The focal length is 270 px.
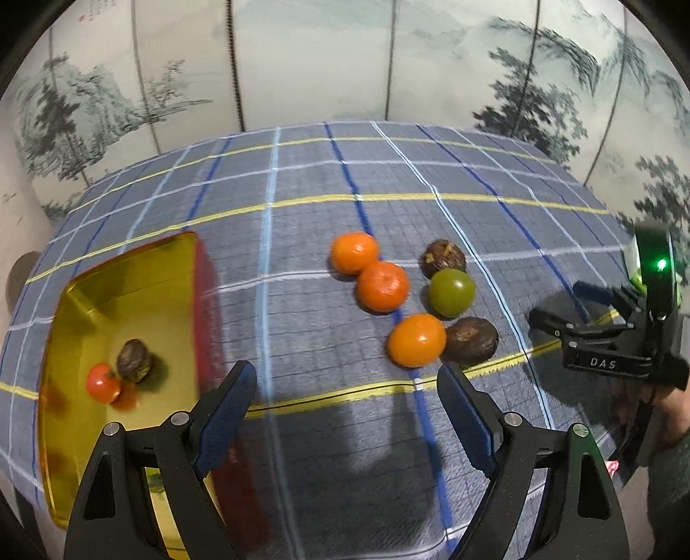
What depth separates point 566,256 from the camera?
0.826 ft

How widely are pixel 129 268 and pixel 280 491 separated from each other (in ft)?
0.737

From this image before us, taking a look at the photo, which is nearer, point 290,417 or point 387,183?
point 290,417

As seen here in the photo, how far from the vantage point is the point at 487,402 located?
0.077m

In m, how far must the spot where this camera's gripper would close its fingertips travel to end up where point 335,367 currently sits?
0.044

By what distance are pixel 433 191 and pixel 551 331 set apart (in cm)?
22.8

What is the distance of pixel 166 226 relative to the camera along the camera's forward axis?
27.2cm

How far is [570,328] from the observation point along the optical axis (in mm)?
145

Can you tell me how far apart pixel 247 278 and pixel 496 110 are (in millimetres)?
1005

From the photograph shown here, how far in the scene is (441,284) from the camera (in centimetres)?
18.4

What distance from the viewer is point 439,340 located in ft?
0.520

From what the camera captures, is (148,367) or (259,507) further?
(148,367)

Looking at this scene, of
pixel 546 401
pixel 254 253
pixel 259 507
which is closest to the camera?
pixel 259 507

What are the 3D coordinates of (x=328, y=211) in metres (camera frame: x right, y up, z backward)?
(-0.018, 0.086, -0.280)

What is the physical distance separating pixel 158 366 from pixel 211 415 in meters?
0.144

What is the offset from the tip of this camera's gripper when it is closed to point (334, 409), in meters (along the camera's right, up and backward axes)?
(-0.007, -0.038, -0.022)

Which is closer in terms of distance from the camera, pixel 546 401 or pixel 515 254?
pixel 546 401

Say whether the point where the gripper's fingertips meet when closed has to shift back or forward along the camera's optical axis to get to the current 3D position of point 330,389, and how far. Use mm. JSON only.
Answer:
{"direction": "forward", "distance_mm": 30}

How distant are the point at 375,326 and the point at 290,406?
0.083 metres

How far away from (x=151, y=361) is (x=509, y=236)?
38.0 centimetres

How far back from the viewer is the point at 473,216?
0.287 metres

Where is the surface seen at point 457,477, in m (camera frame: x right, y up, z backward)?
(0.071, -0.118, -0.125)

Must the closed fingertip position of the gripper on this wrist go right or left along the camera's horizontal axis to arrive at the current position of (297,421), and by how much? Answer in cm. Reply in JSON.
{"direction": "left", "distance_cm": 3.0}

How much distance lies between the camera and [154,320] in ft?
0.626

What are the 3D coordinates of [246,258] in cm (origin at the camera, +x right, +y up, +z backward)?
(-9.3, 3.0, -23.6)

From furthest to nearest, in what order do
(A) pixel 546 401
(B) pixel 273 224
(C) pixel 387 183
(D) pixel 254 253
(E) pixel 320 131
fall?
1. (E) pixel 320 131
2. (C) pixel 387 183
3. (B) pixel 273 224
4. (D) pixel 254 253
5. (A) pixel 546 401

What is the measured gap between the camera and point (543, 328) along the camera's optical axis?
0.572 feet
